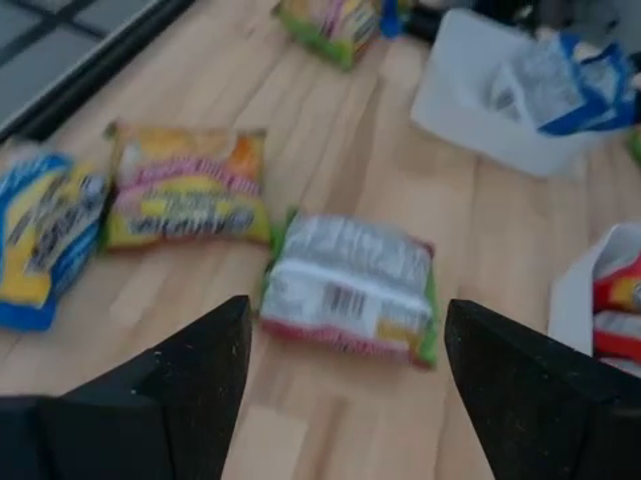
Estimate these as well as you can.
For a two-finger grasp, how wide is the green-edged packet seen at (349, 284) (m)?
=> 0.12 metres
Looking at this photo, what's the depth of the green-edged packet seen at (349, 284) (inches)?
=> 12 inches
